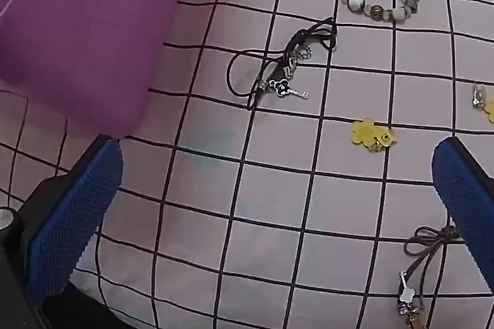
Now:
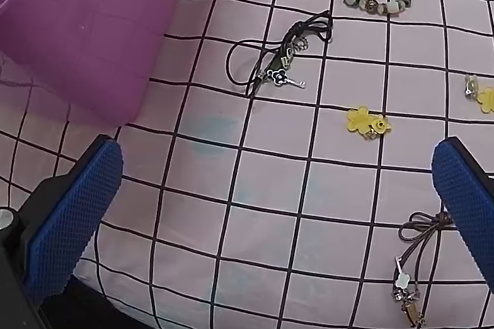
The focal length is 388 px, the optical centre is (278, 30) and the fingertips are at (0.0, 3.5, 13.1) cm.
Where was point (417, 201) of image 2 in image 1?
[423, 214]
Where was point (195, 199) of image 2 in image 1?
[196, 214]
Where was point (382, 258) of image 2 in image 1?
[387, 273]
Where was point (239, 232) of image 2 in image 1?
[242, 246]
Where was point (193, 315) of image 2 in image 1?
[196, 327]
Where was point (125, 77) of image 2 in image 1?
[124, 87]
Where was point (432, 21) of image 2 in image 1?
[439, 27]
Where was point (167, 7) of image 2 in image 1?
[166, 15]
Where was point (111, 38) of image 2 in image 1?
[107, 50]
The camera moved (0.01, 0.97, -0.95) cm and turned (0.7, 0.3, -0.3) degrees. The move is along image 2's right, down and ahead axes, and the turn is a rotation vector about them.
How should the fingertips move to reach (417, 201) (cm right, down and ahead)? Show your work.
Same point in image 1: (423, 214)
Lens distortion: too large to triangulate
Depth by eye ~ 22.7 cm
Right of the camera ~ 9.2 cm
Down from the camera ~ 11.3 cm
Offset = (right, down, depth) - fingertips = (9.2, 11.3, 22.7) - (0.0, 3.5, 13.1) = (9.2, 7.8, 9.6) cm
Between the fingers? no
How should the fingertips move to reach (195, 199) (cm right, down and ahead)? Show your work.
Same point in image 1: (196, 214)
Lens distortion: too large to triangulate
Depth by eye ~ 23.9 cm
Right of the camera ~ -5.6 cm
Down from the camera ~ 11.4 cm
Offset = (right, down, depth) - fingertips = (-5.6, 11.4, 23.9) - (0.0, 3.5, 13.1) = (-5.6, 7.9, 10.8) cm
Between the fingers? no
